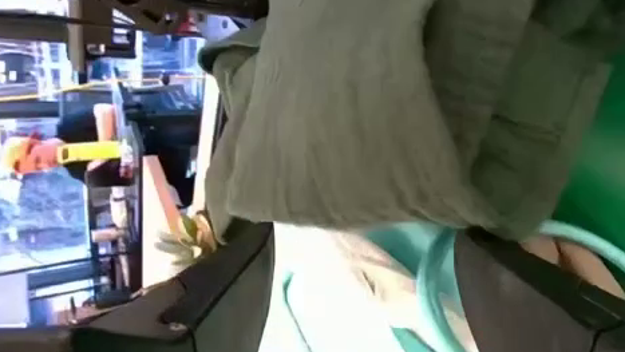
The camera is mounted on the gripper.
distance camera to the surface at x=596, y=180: 14.5 centimetres
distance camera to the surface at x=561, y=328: 6.2 centimetres
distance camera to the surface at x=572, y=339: 6.0 centimetres
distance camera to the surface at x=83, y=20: 69.8 centimetres
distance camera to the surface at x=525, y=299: 7.2 centimetres
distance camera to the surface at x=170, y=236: 39.7 centimetres
